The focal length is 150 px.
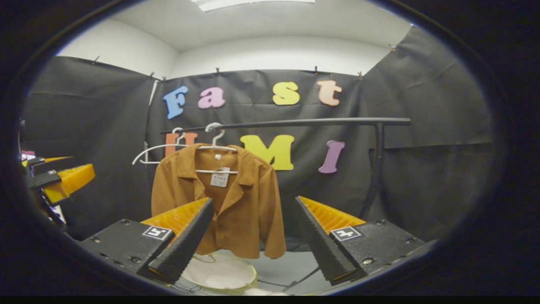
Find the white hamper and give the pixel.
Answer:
[223,272]

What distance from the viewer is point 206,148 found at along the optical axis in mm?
440

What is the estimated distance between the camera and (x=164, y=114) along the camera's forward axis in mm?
1013

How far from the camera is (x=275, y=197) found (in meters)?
0.519

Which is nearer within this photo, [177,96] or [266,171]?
[266,171]

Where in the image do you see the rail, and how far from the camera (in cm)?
(312,122), 29.2 cm

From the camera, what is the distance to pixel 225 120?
0.997 meters

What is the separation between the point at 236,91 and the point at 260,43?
2.562 feet

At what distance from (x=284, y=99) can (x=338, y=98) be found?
38.4 cm

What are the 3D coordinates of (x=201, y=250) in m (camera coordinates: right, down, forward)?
(-0.278, 0.482, 0.453)

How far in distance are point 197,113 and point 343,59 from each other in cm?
146.9

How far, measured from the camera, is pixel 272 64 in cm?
108.7

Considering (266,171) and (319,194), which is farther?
(319,194)

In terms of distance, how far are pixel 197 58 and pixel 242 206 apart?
5.613ft

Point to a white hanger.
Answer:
(217, 172)

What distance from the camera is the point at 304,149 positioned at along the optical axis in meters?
0.992

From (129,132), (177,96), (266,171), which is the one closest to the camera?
(266,171)

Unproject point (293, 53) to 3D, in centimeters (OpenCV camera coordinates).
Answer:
(24.9, -102.7, 107.1)

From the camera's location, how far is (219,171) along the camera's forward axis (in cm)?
47.3

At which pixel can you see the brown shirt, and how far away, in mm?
(227,198), 447 mm

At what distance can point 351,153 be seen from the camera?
0.907 meters
